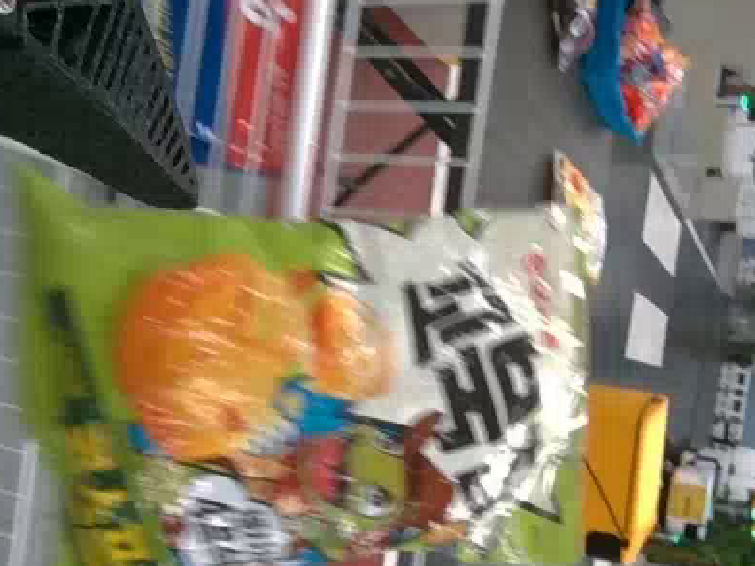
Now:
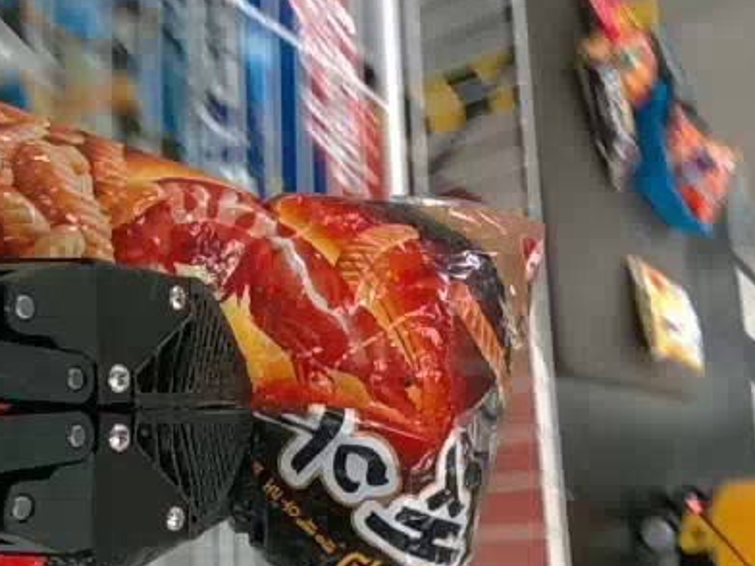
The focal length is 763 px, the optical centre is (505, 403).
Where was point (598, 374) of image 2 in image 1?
hidden
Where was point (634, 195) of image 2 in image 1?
[576, 81]
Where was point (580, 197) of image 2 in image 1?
[521, 70]
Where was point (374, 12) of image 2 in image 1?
out of view
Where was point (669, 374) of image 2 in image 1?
hidden
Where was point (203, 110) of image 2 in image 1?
out of view
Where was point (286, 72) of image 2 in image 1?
out of view
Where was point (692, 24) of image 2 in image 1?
out of view
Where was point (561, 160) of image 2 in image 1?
[511, 24]
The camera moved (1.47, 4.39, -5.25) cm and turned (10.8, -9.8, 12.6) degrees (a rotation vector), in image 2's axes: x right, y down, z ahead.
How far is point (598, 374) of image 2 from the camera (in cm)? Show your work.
In image 1: hidden, so can't triangulate
Estimated depth ≈ 123.1 cm
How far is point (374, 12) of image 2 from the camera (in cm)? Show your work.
In image 1: out of view, so can't triangulate
Estimated depth ≈ 49.5 cm
